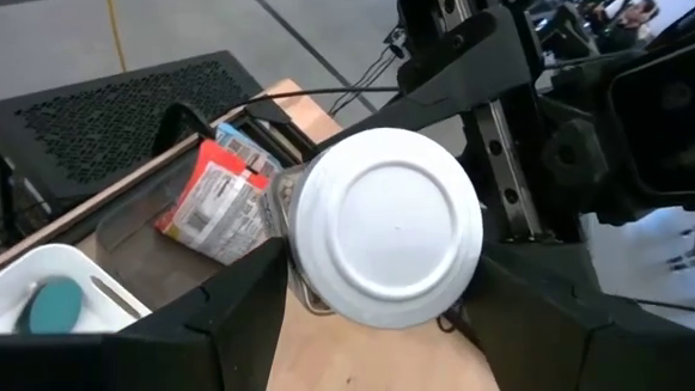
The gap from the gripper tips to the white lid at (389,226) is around 2.4 cm.
